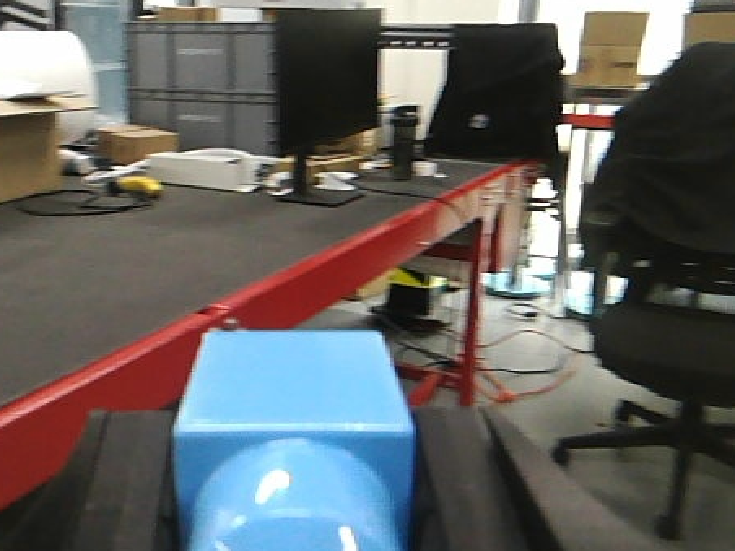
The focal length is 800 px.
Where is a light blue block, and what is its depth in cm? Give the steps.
Location: (293, 382)
Edge pixels: (176, 498), (412, 498)
Apparent size = 412 − 176 = 236 px
Real size ≈ 2.9 cm
Distance from the camera = focal length × real size / apparent size = 800 × 2.9 / 236 = 9.8 cm
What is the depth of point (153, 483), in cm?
9.6
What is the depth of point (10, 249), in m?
1.379
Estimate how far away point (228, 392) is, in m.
0.107
